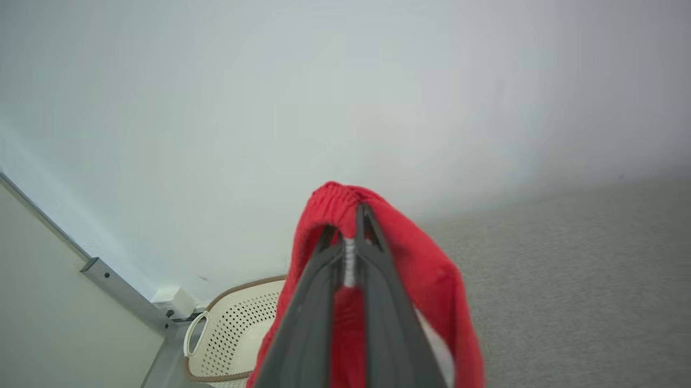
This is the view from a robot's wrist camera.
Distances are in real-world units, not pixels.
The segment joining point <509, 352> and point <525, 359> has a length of one centimetre.
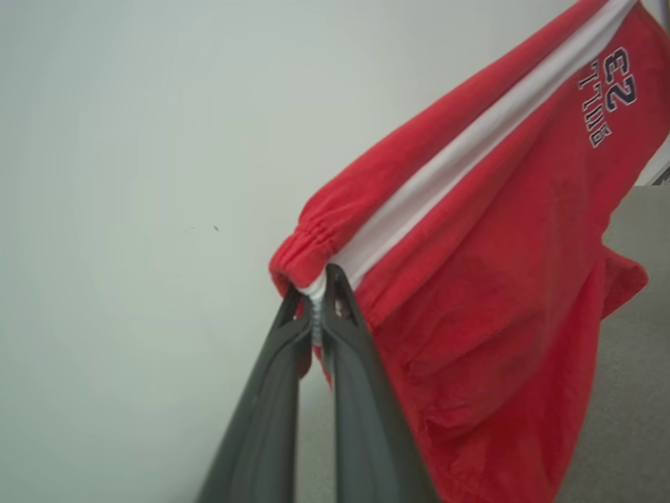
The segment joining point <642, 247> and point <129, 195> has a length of sixty-seven centimetres.
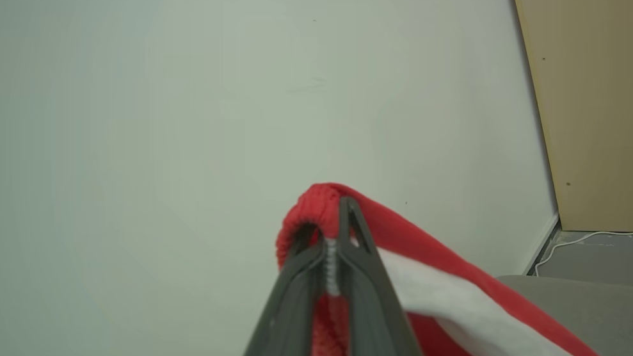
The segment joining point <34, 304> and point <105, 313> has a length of six centimetres.
